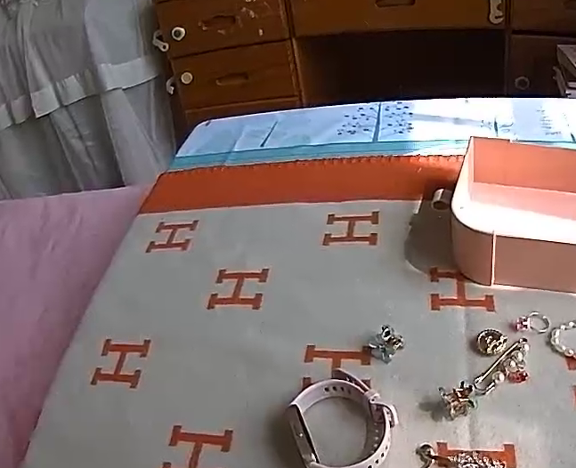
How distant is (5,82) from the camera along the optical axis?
1380 millimetres

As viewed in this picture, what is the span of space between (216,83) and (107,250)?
74.5 cm

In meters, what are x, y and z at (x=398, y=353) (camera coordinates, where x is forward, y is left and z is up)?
(0.345, -0.071, -0.078)

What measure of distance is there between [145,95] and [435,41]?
2.634 feet

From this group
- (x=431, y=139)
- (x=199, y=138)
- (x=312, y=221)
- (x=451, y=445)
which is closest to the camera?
(x=451, y=445)

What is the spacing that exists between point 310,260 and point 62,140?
4.066ft

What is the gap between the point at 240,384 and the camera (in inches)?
14.06

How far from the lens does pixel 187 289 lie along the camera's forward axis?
449mm

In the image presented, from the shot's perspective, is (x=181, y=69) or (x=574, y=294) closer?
(x=574, y=294)

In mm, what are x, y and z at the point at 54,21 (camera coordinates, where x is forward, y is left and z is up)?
(1274, 638, 563)

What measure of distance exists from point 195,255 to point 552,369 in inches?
12.18

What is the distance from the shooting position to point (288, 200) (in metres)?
0.512

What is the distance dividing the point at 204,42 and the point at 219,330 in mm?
1069

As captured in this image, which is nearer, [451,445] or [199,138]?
[451,445]

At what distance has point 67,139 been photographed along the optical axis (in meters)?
1.441

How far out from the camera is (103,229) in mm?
797

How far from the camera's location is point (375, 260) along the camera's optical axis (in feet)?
1.380

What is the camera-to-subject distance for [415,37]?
4.741ft

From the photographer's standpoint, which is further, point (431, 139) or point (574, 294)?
point (431, 139)

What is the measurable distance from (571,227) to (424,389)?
19.4 cm

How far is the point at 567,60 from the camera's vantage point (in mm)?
923

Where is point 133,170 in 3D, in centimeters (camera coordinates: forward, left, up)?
(146.7, 42.9, 18.2)

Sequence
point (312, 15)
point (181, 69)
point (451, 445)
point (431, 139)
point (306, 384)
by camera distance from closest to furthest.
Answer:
point (451, 445) < point (306, 384) < point (431, 139) < point (312, 15) < point (181, 69)
